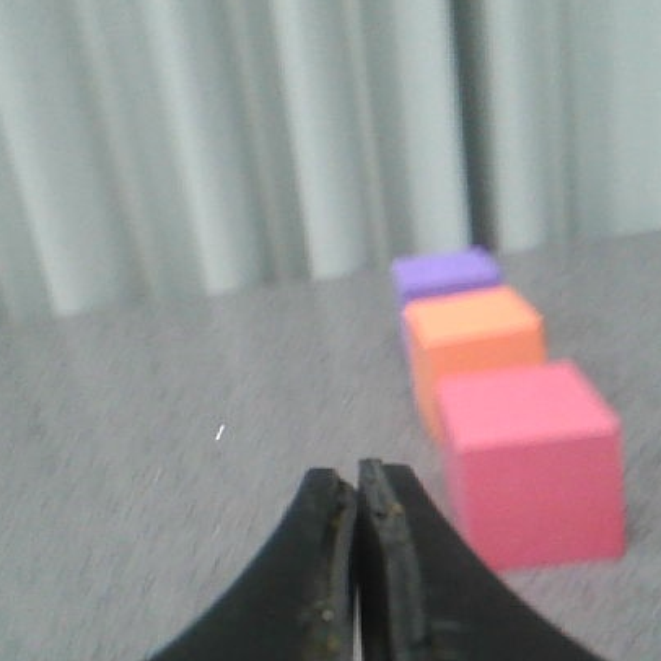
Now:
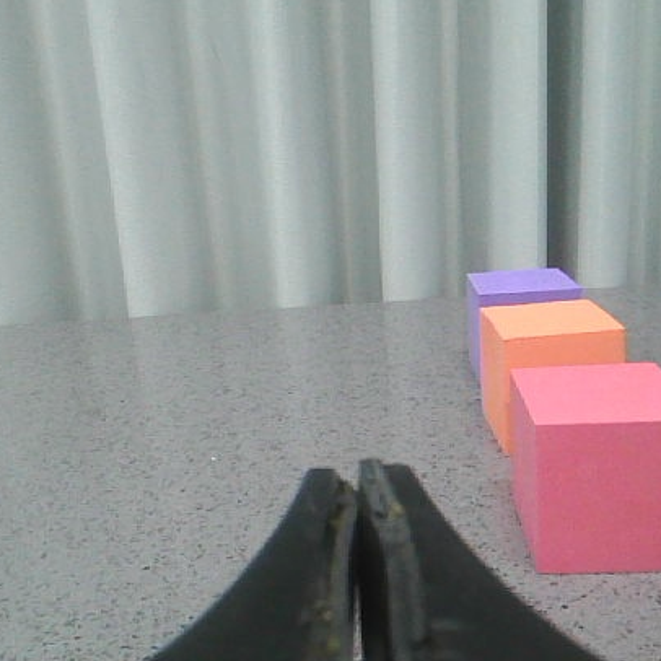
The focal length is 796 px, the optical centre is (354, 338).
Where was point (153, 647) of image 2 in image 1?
out of view
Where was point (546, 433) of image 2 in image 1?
[472, 448]
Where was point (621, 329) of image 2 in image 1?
[539, 321]
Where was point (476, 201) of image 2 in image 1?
[397, 172]
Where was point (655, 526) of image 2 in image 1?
[579, 522]
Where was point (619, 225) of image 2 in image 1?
[537, 188]
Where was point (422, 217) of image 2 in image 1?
[345, 192]
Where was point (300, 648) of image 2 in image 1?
on the gripper
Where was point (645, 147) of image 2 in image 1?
[558, 109]
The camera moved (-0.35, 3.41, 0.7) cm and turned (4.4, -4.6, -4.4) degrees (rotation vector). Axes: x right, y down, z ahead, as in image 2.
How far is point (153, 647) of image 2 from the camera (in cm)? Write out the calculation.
Match in image 1: out of view, so can't triangulate
Depth ~ 27.0 cm
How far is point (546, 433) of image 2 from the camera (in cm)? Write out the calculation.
Match in image 1: (472, 448)
Lens distortion: small
Corrected for the turn = (472, 448) rotated by (-4.4, 4.6, 4.4) degrees = (529, 525)
Parallax in y = 525 - 433 = 92 px
Pixels from centre = 525 - 338 = 187 px
Depth = (focal length * move down - pixels from centre * move ahead) / parallax = (796 * 3.41 - 187 * 0.7) / 92 = (2714.36 - 130.9) / 92 = 2583.46 / 92 = 28.1 cm
